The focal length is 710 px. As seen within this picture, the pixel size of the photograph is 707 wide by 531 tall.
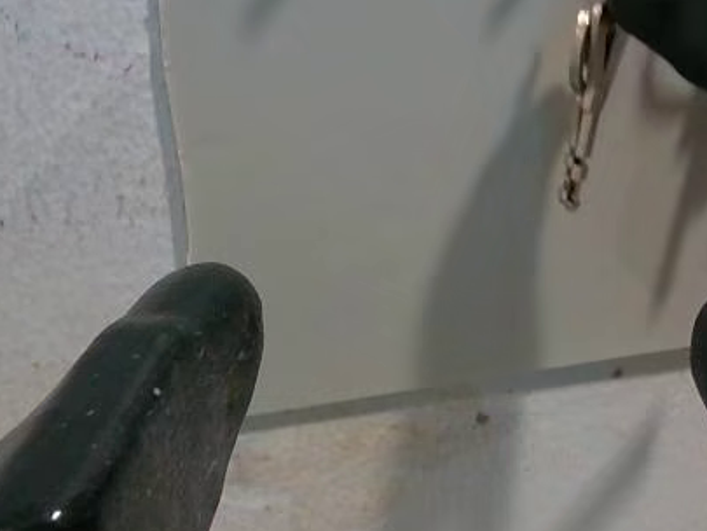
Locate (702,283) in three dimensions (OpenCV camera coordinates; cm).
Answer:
(12.2, 0.7, 23.8)

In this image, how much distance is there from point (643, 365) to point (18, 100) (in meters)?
0.210

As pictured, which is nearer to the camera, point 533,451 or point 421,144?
point 421,144

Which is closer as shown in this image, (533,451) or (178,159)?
(178,159)

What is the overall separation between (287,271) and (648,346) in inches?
5.23

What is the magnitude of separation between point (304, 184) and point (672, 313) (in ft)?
0.456

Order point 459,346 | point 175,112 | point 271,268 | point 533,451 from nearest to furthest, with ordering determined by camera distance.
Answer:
1. point 175,112
2. point 271,268
3. point 459,346
4. point 533,451

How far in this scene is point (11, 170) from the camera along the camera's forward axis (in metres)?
0.178

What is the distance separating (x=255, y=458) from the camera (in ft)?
0.735

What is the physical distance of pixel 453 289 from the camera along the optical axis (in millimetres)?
216

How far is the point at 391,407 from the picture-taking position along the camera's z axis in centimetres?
22.9

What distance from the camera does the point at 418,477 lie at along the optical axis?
0.796 ft

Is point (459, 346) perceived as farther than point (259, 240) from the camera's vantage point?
Yes

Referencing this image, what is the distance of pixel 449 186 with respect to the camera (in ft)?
0.664

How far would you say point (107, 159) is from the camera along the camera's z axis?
18.2 cm

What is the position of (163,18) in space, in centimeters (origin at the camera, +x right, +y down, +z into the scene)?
(-4.5, -5.9, 17.2)

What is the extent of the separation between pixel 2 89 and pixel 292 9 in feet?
0.228

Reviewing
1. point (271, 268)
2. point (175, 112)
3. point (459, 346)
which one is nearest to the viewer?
point (175, 112)

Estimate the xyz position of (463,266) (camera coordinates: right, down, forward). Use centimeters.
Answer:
(3.3, 0.0, 21.4)

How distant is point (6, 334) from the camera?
19.3cm

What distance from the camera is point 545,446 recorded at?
25.1 centimetres

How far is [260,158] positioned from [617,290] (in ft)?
0.411

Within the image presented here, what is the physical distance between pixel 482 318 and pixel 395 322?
29 mm
